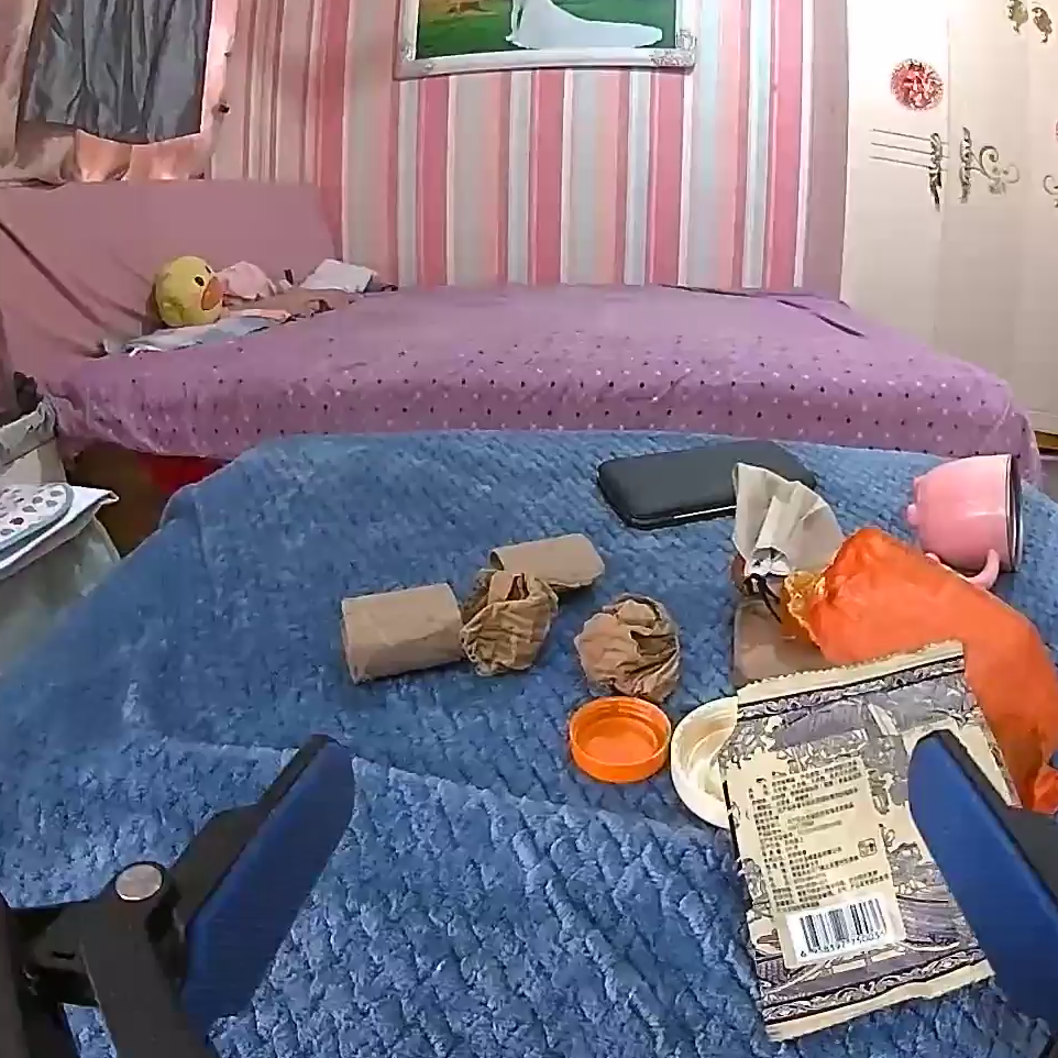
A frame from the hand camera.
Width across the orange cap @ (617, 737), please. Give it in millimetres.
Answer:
41 millimetres wide.
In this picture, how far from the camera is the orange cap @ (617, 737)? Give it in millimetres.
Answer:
Looks like 274 millimetres.
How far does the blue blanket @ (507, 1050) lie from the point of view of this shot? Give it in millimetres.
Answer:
153 millimetres or so.
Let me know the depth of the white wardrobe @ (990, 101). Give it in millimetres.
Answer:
The white wardrobe @ (990, 101) sits about 1928 millimetres away.
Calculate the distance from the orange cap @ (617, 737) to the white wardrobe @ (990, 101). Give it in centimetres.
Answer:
Somewhere around 284.2 centimetres.
